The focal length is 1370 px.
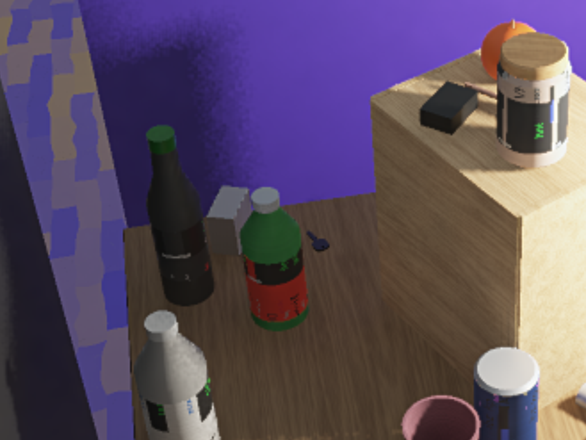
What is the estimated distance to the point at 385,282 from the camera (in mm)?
1593

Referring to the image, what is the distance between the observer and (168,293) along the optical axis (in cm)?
164.4

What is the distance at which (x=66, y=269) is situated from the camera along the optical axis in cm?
274.7

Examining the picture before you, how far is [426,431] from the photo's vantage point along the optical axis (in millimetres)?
1366

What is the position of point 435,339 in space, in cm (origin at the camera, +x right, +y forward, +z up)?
(16.0, 153.9, -13.5)

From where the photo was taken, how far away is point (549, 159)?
1315mm

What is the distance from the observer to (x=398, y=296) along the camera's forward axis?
1.580 meters

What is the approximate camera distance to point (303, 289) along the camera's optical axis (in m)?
1.585

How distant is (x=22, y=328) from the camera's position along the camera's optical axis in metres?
1.503

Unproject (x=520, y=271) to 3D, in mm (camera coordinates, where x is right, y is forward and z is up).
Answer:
(220, 1315, -50)

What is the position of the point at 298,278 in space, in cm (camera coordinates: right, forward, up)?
(0.6, 156.4, -6.7)

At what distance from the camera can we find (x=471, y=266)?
4.570ft
